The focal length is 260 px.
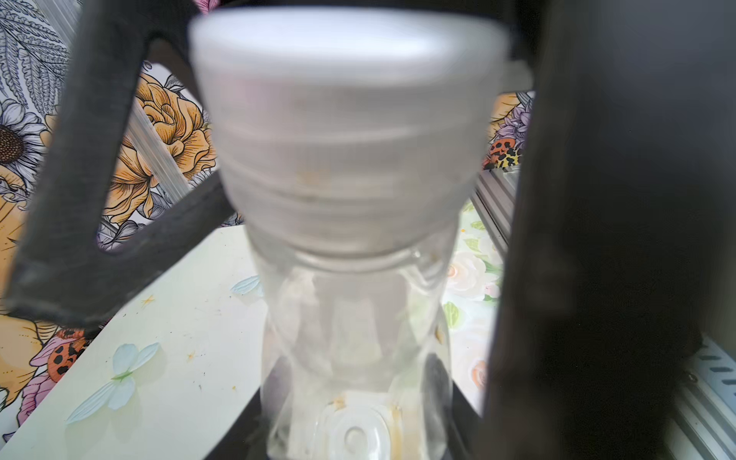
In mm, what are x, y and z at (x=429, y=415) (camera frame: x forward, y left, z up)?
(67, -18, -47)

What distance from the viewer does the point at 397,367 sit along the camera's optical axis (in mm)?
62

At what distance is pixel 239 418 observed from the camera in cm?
6.4

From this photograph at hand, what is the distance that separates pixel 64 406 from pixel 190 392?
7.74 inches

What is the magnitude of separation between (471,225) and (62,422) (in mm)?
677

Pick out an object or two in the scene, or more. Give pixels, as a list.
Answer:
- held bottle (358, 338)
- white cap (346, 79)

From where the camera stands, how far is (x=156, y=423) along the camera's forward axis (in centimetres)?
32.7

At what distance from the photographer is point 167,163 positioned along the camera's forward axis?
0.628 m

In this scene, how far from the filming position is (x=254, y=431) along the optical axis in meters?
0.061

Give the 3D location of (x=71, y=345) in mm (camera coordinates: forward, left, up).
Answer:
(433, 485, -195)

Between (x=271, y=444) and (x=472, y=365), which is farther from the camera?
(x=472, y=365)

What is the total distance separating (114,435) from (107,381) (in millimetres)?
98

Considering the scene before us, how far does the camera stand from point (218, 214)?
0.075 meters

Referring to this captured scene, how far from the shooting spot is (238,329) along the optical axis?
413 millimetres

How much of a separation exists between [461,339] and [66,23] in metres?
0.821

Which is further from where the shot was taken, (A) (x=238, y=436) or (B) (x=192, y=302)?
(B) (x=192, y=302)

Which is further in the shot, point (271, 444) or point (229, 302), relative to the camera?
point (229, 302)

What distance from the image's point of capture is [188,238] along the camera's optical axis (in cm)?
6.8
